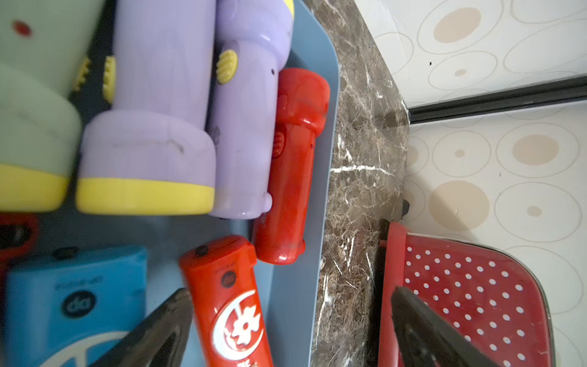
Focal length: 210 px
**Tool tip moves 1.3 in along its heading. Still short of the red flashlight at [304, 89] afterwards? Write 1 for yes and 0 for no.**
1

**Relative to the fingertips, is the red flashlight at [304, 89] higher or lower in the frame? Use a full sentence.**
The red flashlight at [304, 89] is higher in the frame.

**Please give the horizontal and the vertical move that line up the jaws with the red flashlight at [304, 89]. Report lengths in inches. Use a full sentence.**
In the wrist camera view, aligning the jaws with the red flashlight at [304, 89] takes a move of 0.3 in to the right and 3.1 in up.

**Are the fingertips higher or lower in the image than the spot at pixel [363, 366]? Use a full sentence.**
In the image, the fingertips appear higher than the spot at pixel [363, 366].

